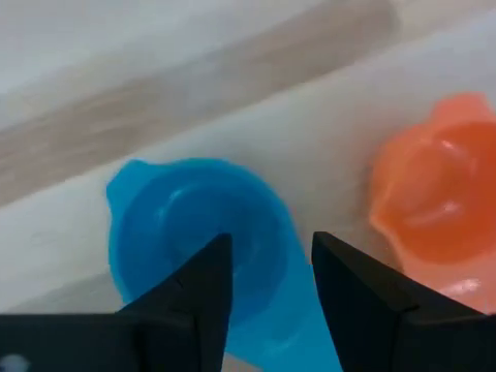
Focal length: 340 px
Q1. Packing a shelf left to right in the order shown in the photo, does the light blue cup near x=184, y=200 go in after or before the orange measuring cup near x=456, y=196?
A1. Before.

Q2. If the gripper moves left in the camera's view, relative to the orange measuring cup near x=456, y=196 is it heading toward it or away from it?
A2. Away from it.

